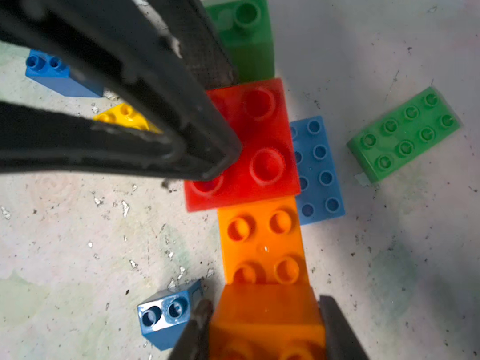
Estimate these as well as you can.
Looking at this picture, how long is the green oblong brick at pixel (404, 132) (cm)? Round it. 7 cm
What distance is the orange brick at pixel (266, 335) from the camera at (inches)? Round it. 3 in
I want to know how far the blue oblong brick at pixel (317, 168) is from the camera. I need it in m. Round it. 0.20 m
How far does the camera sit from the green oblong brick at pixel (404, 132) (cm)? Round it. 20 cm
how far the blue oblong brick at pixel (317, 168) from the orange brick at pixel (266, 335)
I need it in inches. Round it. 5 in
